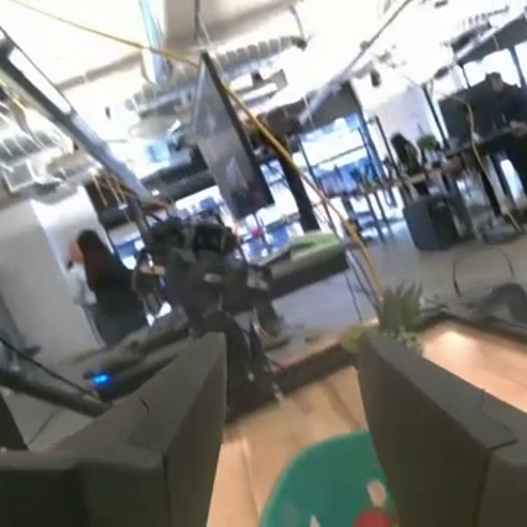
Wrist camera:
**Question:** To reach the basket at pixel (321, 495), how far do I go left or right, up or down, forward or back? (in inches)
**Answer:** Approximately 1.7 inches right, 9.6 inches down and 7.4 inches forward.

